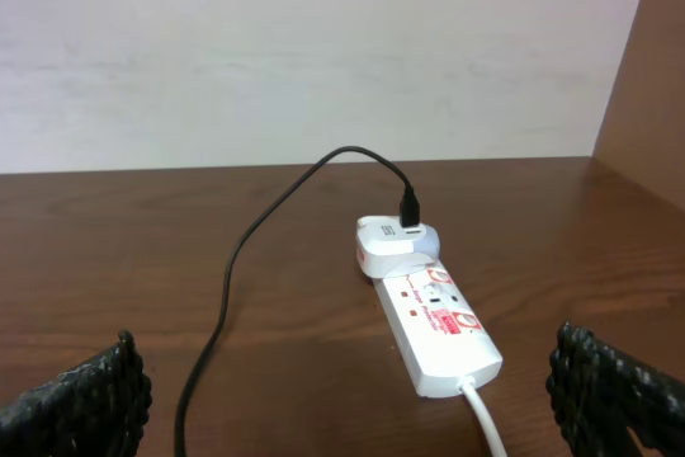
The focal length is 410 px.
Distance from the fingertips to the white adapter at (395,241): 25.5 centimeters.
